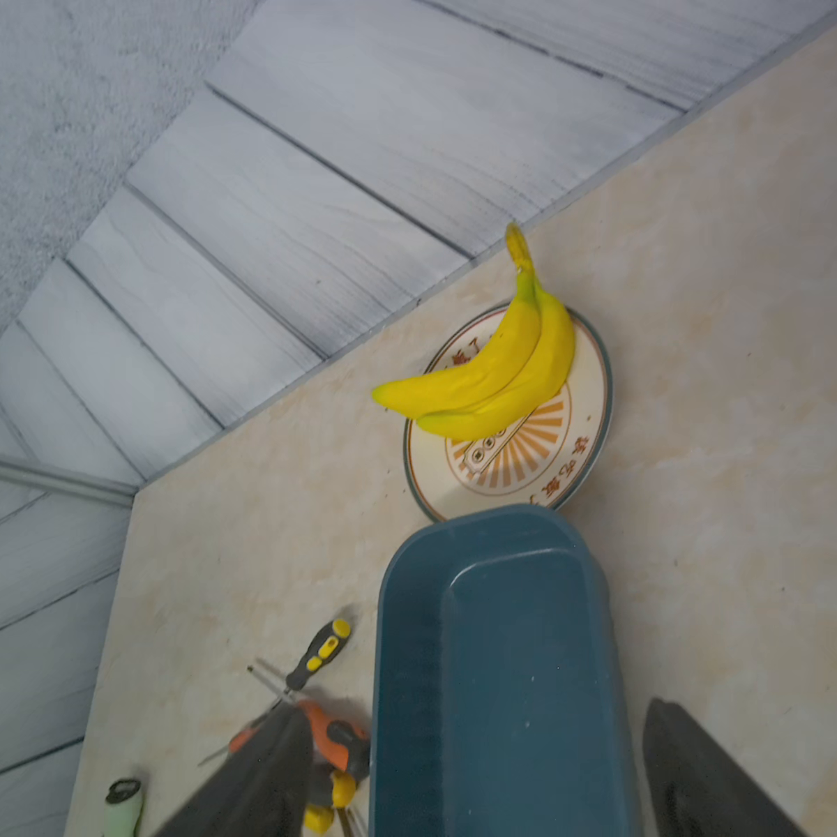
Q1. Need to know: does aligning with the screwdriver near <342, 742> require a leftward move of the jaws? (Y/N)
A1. Y

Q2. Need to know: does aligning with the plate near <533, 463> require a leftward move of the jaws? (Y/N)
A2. N

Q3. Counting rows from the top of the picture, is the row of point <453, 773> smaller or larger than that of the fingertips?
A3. larger

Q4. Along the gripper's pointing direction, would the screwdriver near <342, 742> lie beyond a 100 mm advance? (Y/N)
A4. Y

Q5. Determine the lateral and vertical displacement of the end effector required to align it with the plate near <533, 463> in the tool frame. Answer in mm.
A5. 40 mm right, 94 mm down

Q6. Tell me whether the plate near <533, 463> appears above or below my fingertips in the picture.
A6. above

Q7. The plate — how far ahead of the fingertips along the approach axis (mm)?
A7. around 266 mm

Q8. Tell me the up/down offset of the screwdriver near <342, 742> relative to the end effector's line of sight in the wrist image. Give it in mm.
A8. 280 mm down

